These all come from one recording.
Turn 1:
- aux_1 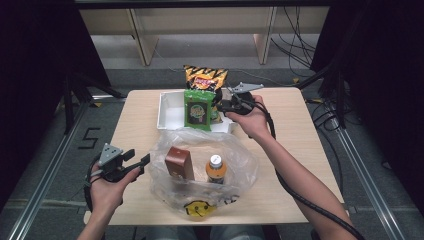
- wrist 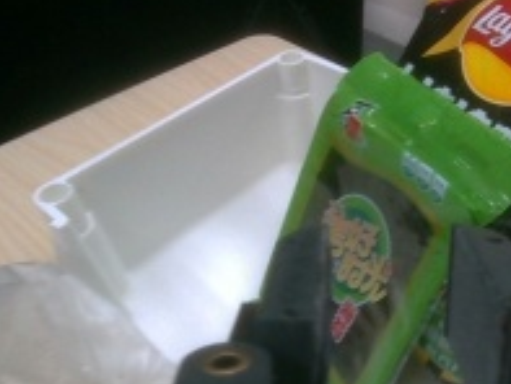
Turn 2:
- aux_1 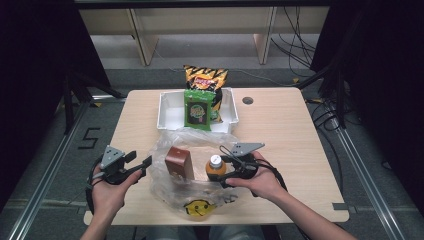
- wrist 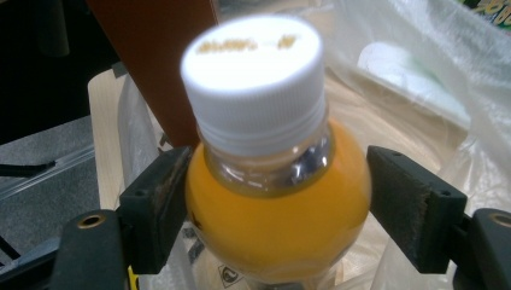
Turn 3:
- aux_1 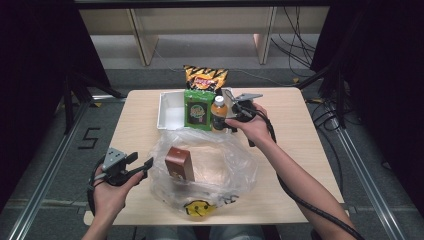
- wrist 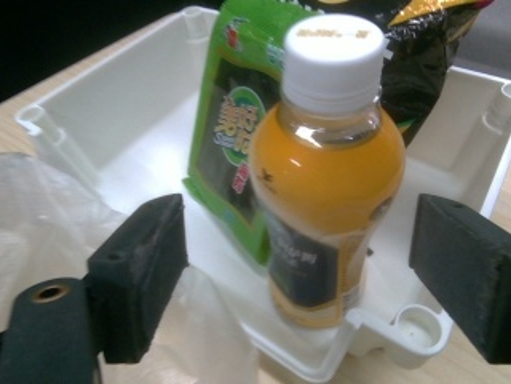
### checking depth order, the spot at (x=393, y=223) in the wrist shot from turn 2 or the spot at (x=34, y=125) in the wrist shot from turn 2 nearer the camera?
spot at (x=393, y=223) in the wrist shot from turn 2

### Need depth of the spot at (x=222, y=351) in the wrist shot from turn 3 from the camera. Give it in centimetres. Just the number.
20.4

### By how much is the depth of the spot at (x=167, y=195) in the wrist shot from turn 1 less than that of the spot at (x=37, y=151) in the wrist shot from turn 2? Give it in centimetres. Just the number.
96.1

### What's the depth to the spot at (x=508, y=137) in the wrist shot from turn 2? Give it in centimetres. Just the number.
21.7

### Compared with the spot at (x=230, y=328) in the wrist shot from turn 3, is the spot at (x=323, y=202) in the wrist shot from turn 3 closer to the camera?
yes

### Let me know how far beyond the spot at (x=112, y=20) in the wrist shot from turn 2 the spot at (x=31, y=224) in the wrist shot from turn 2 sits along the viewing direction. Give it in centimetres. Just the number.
93.0

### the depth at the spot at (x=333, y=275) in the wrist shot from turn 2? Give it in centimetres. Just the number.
17.5

